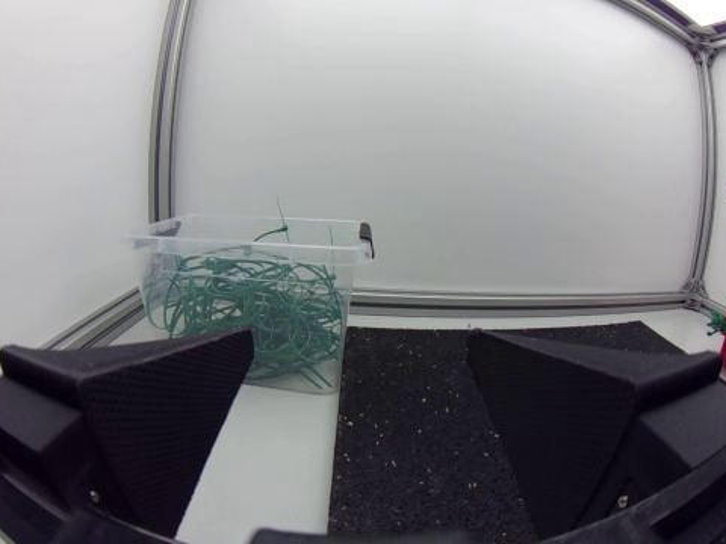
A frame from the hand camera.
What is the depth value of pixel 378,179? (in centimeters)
59.4 centimeters
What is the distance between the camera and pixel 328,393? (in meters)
0.373 meters
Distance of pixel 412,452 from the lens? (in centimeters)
27.5 centimeters
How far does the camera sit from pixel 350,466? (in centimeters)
25.6 centimeters
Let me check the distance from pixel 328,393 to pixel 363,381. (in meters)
0.043 meters
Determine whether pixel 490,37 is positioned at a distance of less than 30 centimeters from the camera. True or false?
False
